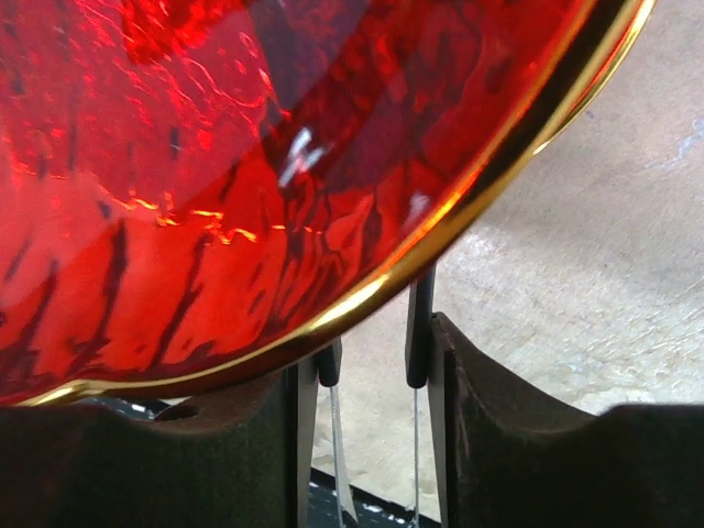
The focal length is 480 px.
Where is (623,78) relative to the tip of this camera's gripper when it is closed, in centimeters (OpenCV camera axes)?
(8.2, -7.8, 0.2)

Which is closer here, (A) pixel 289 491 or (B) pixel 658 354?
(A) pixel 289 491

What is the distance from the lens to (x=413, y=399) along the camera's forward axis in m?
0.232

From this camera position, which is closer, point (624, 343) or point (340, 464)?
point (624, 343)

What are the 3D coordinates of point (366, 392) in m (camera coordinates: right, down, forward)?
(0.008, 0.064, 0.237)

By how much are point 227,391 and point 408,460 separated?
18.8 cm

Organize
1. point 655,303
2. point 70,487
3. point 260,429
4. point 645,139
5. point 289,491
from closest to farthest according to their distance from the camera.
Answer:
point 70,487 → point 260,429 → point 289,491 → point 645,139 → point 655,303

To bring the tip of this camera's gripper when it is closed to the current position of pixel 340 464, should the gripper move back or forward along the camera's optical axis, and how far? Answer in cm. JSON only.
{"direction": "forward", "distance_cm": 11.6}

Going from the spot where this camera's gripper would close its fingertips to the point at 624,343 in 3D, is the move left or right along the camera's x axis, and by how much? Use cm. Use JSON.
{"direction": "right", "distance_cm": 10.7}

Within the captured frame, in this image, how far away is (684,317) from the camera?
0.590ft

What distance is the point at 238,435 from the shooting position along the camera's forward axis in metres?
0.061

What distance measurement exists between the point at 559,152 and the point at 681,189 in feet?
0.145

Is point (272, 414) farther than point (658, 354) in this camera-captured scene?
No

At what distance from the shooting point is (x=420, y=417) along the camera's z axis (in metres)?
0.236

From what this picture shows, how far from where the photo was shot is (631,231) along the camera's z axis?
0.171 metres

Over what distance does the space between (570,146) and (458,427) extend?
0.394ft

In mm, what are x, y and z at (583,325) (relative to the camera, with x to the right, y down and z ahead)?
(96, 25, 192)

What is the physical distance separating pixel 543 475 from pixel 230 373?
64 millimetres

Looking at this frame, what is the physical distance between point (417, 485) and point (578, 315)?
0.437 feet

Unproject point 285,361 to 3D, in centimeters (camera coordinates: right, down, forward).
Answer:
(-1.3, 1.9, 9.6)

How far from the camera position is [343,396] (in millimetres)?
242

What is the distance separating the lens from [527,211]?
0.178 m

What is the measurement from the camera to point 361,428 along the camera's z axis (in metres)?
0.249

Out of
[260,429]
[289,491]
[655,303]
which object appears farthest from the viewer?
[655,303]

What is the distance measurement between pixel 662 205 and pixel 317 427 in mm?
194

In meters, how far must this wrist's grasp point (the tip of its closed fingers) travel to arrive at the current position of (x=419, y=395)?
0.096

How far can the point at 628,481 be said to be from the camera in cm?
3.4
